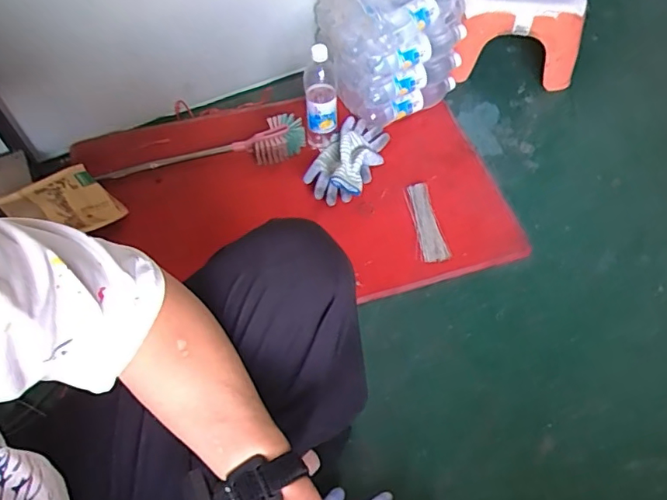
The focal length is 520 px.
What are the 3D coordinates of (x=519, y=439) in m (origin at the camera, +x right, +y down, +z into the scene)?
(0.290, 0.294, 0.815)

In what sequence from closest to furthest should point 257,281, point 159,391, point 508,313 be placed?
point 159,391
point 257,281
point 508,313

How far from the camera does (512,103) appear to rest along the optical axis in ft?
4.117

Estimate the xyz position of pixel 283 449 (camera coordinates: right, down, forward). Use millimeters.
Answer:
(-37, 146, 384)

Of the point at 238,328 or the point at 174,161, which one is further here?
the point at 174,161

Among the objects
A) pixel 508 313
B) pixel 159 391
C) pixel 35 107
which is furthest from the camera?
pixel 35 107

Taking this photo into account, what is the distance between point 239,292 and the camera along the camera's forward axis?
17.87 inches

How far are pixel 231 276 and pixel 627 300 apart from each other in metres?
0.784

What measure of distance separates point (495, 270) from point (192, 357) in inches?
28.19

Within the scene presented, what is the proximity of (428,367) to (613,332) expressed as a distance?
33.0 cm

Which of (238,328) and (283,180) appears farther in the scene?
(283,180)

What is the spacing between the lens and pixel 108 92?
124.0cm

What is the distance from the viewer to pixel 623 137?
3.788ft

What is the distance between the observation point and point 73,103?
125.3cm

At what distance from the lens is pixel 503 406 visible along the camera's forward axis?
839 mm

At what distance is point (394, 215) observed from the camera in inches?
41.54

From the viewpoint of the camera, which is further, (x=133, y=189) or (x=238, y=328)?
(x=133, y=189)

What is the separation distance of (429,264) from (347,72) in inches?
19.43

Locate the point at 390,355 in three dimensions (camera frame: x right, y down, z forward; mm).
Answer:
(100, 185, 913)

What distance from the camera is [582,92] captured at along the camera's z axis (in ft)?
4.081

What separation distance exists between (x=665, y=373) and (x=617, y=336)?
0.299ft

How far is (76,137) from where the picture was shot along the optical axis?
51.29 inches

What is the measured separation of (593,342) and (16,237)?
88.1 centimetres
